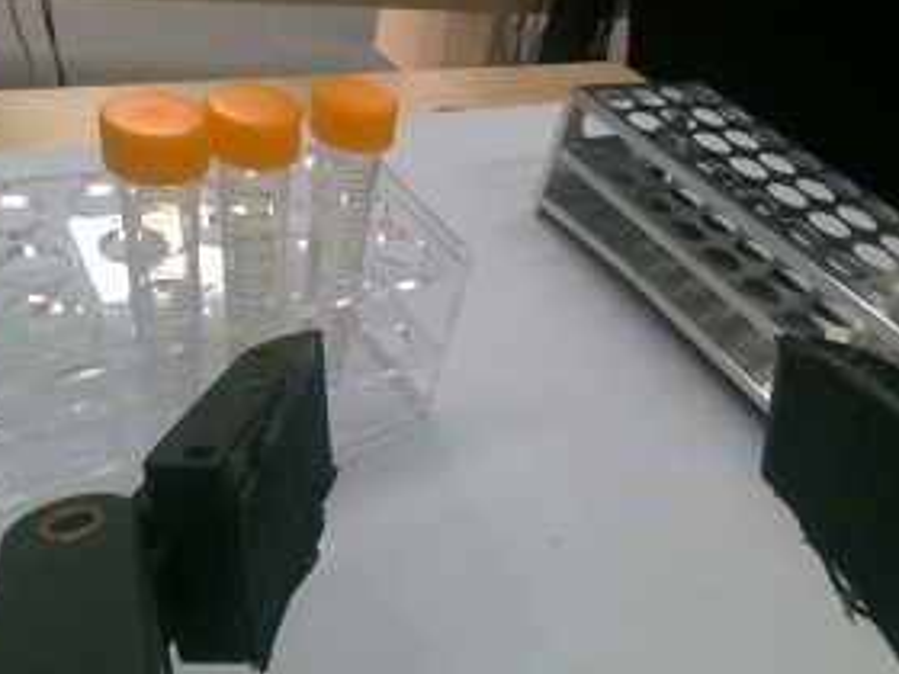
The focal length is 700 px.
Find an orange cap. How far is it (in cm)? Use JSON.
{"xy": [155, 149], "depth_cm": 13.8}
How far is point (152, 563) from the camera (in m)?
0.064
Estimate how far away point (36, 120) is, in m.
0.379
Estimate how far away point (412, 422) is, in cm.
26.1
